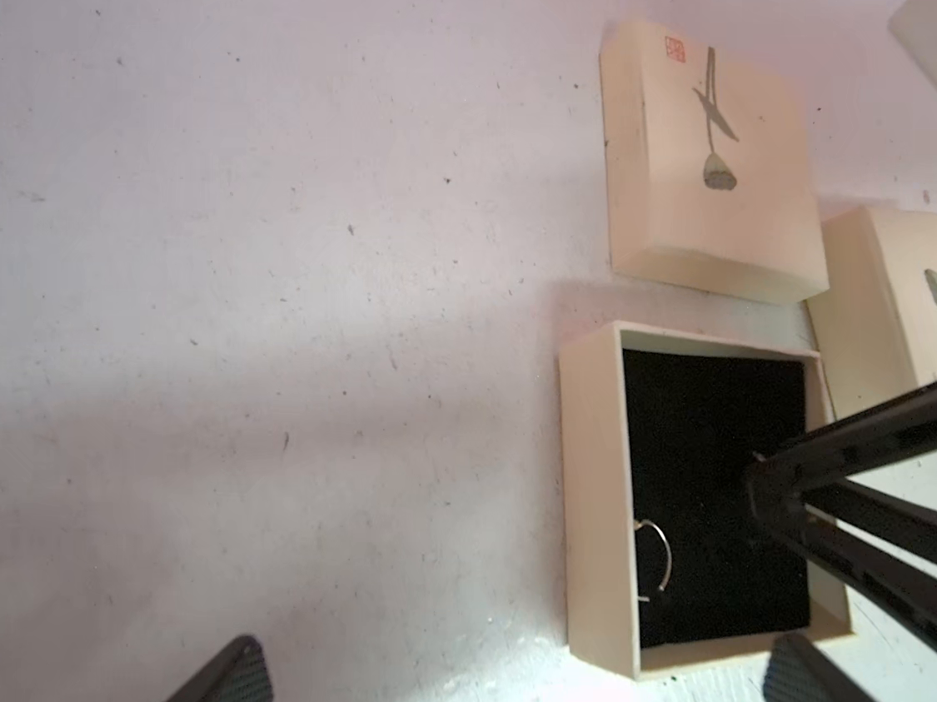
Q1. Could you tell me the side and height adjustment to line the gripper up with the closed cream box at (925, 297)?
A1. Slide 16.1 cm right and 0.8 cm up.

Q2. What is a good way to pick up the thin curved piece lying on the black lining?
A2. Grip it lightly so that its thin curve doesn't bend.

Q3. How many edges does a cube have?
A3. Twelve edges

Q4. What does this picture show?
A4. A pale, speckled surface holds an open cream box with a black lining and a thin curved item inside, next to other cream pieces with plant prints, while black gripper parts reach in from the right.

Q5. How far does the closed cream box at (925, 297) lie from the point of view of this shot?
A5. Around 21.9 cm.

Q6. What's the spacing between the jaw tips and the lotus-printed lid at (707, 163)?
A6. approx 17.2 cm

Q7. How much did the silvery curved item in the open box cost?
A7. Can't tell from the photo.

